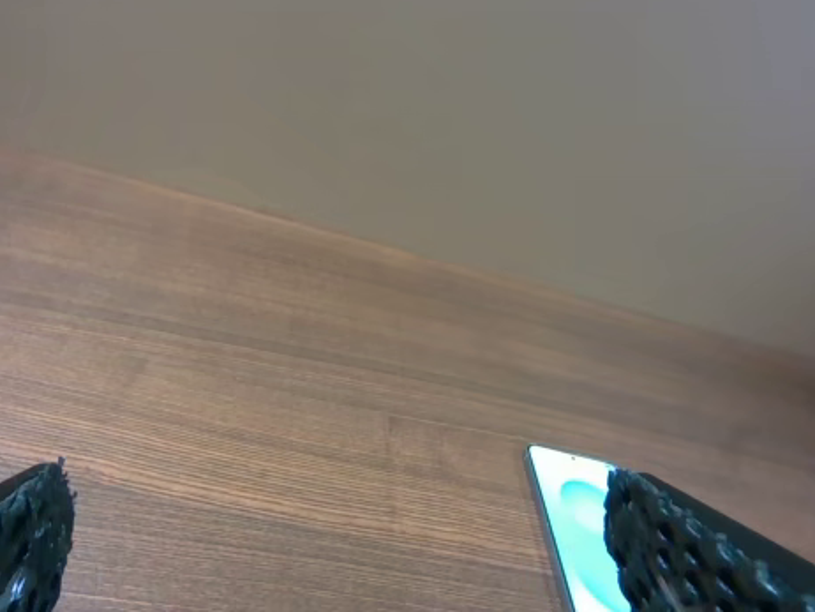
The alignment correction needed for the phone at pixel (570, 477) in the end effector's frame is 14.6 cm right and 20.2 cm down.
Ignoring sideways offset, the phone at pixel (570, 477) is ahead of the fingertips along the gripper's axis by 21.6 cm.
